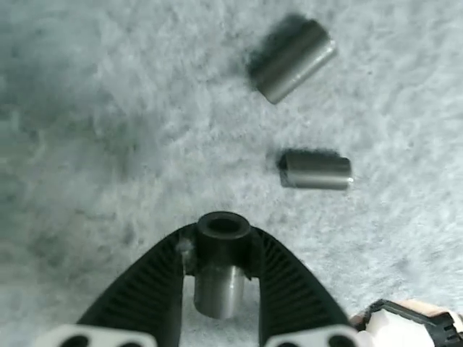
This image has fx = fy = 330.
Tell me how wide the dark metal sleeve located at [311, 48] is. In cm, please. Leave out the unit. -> 1.6
